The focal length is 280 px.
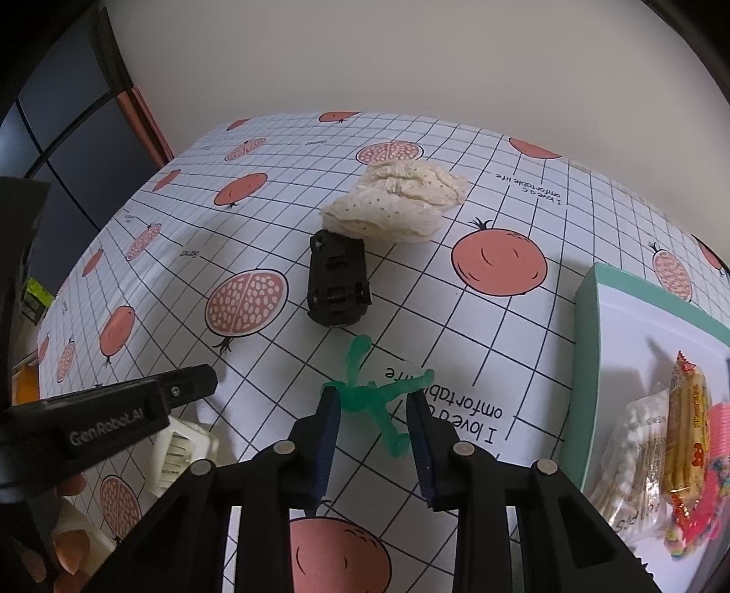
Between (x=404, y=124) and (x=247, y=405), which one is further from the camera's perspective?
(x=404, y=124)

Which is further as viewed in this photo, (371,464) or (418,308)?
(418,308)

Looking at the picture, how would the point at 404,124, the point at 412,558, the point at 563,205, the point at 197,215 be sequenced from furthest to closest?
the point at 404,124, the point at 197,215, the point at 563,205, the point at 412,558

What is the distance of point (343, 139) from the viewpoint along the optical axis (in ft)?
0.984

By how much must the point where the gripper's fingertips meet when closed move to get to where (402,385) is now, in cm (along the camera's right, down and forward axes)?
(1.4, -0.6, 0.2)

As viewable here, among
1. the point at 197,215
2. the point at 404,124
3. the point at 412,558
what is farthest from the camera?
the point at 404,124

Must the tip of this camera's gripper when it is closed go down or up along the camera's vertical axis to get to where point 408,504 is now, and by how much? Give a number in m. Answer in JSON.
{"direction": "down", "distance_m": 0.051}

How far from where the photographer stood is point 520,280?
0.163m

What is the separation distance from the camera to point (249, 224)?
0.235m

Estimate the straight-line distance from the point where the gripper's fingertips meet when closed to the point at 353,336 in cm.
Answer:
4.5

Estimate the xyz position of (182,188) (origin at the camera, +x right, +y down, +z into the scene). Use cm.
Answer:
(-29.9, -21.3, 33.5)

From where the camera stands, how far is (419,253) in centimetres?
18.6

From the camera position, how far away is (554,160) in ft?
0.752

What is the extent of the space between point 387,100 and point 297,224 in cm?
27.2

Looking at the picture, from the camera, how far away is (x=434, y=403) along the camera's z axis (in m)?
0.137

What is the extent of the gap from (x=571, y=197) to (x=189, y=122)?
1176mm

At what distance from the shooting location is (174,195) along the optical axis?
329 mm

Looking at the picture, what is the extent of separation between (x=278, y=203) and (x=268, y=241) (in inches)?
2.12

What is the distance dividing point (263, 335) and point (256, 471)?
12.0cm

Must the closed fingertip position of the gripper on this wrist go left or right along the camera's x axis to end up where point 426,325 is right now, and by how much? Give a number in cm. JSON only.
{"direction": "right", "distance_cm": 3.1}

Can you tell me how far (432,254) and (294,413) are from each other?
0.134m

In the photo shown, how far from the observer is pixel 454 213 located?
20.1 cm

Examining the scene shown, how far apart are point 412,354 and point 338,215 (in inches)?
3.53

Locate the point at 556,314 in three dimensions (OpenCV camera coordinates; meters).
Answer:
(0.117, -0.004, 0.148)

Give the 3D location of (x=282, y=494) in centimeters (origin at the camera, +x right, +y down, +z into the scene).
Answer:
(-2.3, 4.5, 6.0)

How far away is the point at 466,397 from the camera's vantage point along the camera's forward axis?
0.444 ft
